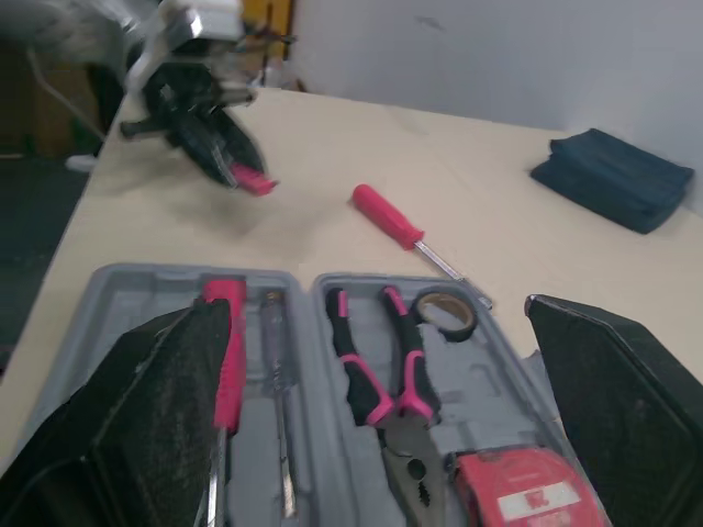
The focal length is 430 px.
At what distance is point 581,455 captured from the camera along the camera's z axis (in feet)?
0.256

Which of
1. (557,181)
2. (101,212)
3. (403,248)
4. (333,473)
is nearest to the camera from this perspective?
(333,473)

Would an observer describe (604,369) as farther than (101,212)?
No

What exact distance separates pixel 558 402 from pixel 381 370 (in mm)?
160

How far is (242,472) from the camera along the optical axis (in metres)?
0.177

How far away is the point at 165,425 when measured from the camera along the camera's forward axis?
0.209 ft

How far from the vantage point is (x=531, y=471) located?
7.75 inches

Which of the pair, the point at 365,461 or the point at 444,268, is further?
the point at 444,268

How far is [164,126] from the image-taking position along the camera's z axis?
0.322 m

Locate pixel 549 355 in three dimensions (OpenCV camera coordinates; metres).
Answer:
(0.041, 0.019, 0.091)

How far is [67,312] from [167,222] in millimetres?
107

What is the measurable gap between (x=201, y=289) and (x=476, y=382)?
172 millimetres

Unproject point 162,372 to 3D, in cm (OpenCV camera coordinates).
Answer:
(-2.8, 1.6, 6.4)

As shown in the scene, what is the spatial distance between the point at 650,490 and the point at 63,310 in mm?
272

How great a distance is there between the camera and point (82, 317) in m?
0.222

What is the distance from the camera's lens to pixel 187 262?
0.295 m

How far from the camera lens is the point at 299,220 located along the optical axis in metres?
0.372

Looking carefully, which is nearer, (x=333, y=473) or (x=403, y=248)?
(x=333, y=473)

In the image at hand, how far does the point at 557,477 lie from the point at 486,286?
0.175 m

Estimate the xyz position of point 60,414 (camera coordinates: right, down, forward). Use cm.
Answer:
(-3.8, 2.0, 5.6)

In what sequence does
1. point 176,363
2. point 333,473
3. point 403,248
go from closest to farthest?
point 176,363, point 333,473, point 403,248

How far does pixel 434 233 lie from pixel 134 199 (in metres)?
0.258

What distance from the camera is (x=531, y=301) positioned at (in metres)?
0.100
